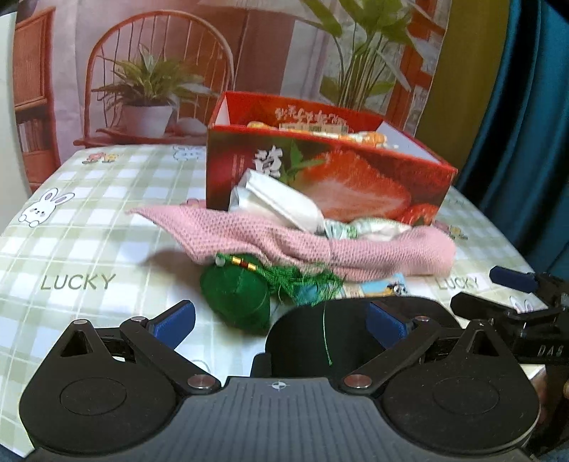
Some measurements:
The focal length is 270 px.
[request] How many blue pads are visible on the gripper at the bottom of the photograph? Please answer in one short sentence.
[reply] There are two blue pads visible on the gripper.
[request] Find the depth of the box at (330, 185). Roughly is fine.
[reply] Around 11 inches
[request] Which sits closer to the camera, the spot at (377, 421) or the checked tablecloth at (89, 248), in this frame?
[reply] The spot at (377, 421)
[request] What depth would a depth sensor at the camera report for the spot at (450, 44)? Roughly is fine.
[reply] Around 18 inches
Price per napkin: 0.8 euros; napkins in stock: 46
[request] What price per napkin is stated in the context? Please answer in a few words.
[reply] 0.8 euros
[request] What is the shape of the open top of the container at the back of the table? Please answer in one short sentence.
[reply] The open top of the container is rectangular.
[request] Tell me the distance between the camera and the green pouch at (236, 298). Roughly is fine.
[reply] Around 7 inches
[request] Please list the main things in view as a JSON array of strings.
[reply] ["open red box", "pink cloth", "folded black fabric", "green rounded object", "white folded item", "checked tablecloth", "potted plant", "wooden chair", "blue curtain", "black gripper"]
